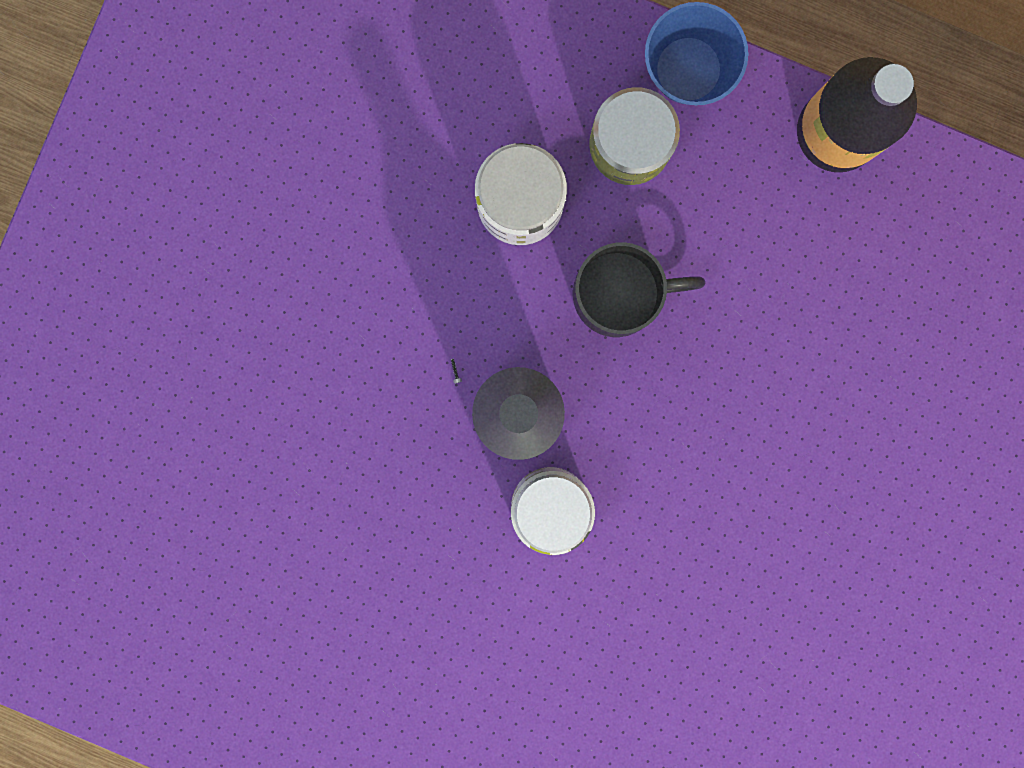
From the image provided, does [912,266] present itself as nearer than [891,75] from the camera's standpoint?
No

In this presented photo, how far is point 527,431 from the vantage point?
72.23 inches

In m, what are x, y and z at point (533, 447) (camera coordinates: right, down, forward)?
(0.017, 0.052, 1.868)

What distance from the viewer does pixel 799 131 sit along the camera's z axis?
205.6 cm

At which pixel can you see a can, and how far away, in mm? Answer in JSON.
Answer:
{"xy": [634, 136], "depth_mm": 1964}

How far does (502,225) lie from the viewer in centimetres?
192.8

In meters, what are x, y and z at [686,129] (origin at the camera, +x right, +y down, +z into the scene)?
(0.157, -0.229, 2.075)

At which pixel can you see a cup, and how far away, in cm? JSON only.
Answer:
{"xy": [696, 53], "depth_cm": 207.1}

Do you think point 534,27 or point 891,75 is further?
point 534,27

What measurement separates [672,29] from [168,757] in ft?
2.595

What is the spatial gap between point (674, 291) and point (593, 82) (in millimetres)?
204

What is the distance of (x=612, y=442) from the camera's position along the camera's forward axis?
2072 mm

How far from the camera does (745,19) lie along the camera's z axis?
2834mm

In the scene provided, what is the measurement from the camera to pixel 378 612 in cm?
207.0

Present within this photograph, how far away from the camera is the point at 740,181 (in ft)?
6.805

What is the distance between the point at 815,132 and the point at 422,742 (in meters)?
0.644

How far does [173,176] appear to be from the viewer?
81.67 inches

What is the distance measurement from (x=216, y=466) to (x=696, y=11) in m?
0.588
